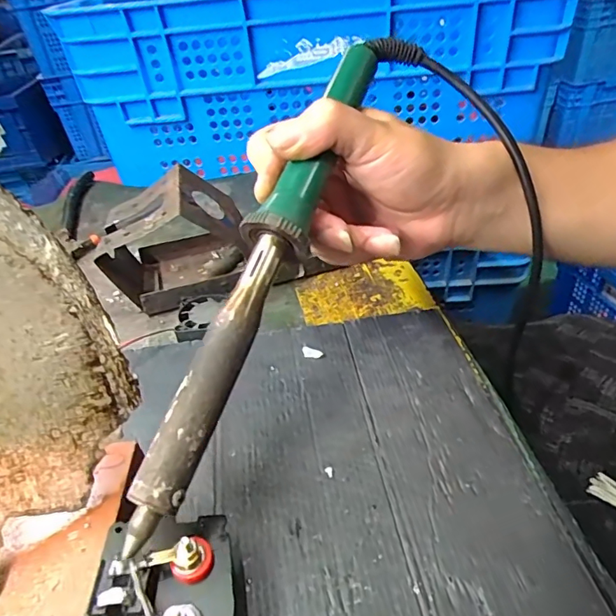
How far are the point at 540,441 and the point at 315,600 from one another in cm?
30.5

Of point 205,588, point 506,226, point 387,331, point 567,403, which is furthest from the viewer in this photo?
point 567,403

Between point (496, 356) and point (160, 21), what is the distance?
500 mm

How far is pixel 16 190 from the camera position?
1.74 m

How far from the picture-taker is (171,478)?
181 millimetres

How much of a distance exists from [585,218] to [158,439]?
266 mm

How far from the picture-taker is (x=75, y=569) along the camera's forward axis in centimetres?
19.1

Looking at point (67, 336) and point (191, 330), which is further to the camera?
point (191, 330)

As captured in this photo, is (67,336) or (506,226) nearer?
(67,336)

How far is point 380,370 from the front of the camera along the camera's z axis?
28.4cm

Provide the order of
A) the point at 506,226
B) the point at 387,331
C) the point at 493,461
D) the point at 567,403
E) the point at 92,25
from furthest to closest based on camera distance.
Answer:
the point at 92,25
the point at 567,403
the point at 387,331
the point at 506,226
the point at 493,461

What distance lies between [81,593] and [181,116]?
52.5 centimetres

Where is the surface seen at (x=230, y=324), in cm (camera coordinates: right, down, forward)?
(-3.2, 0.7, 20.2)

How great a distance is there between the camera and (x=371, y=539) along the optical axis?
0.688ft

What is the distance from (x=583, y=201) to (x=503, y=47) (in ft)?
1.06

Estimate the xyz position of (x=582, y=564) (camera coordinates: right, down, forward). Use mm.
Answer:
(111, 103, 196)

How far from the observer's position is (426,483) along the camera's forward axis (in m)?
0.23

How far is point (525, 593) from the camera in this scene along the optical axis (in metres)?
0.19

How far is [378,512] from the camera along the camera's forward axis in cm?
21.9

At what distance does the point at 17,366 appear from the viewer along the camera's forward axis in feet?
0.63

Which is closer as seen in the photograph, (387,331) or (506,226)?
(506,226)

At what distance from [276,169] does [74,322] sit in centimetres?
11.3

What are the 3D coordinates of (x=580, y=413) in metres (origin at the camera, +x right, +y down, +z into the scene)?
(0.234, 0.091, 0.418)
